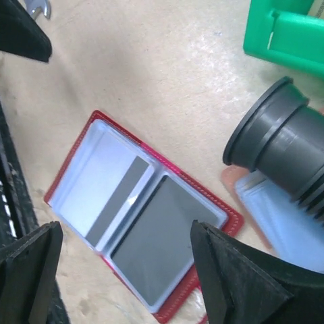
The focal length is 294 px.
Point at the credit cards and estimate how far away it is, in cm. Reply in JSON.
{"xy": [104, 189], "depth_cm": 24.5}
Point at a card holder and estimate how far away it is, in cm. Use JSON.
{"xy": [95, 136], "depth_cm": 25.0}
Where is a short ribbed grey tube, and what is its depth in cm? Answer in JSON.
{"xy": [311, 162], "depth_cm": 12.9}
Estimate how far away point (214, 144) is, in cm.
21.6
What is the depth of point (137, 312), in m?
0.238
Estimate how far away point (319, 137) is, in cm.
12.9
